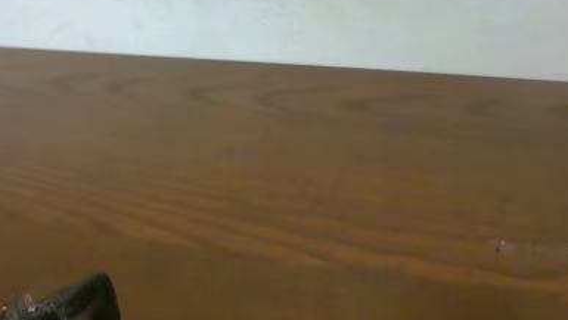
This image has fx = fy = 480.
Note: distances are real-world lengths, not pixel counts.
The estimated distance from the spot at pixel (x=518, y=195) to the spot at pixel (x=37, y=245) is 38 cm.
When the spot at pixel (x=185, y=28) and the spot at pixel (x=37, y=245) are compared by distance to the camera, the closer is the spot at pixel (x=37, y=245).
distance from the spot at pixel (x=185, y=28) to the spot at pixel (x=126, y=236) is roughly 38 cm
